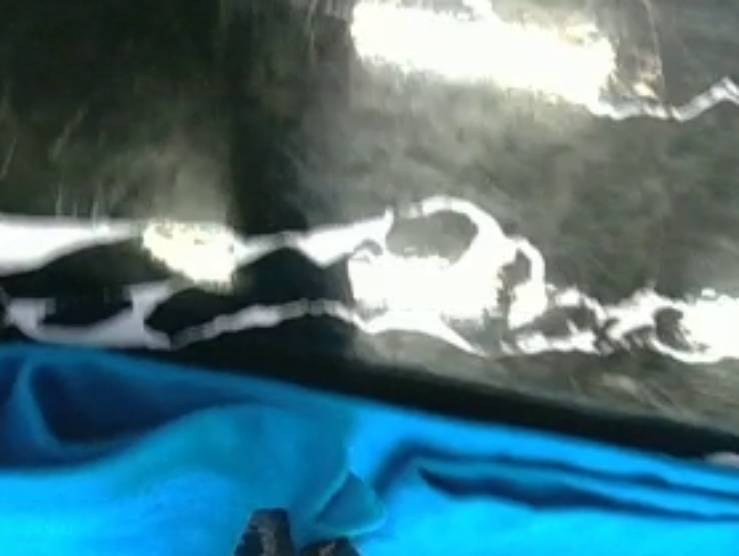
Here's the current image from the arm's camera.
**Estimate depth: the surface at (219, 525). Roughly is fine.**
6 inches.

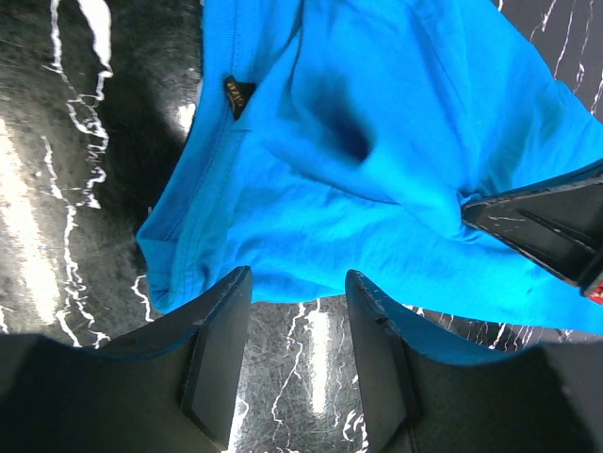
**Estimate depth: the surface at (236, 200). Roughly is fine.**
7 inches.

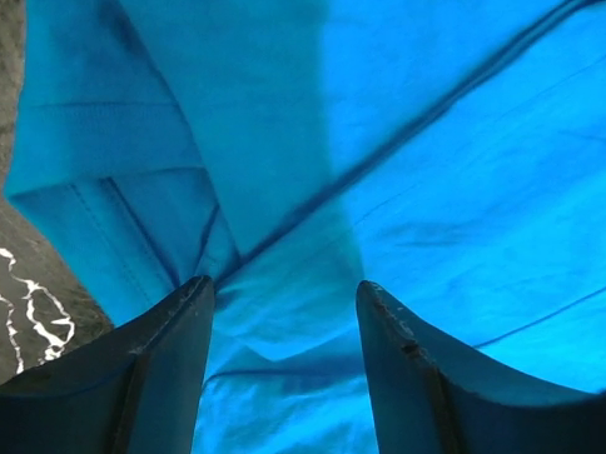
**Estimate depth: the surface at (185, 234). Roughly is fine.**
6 inches.

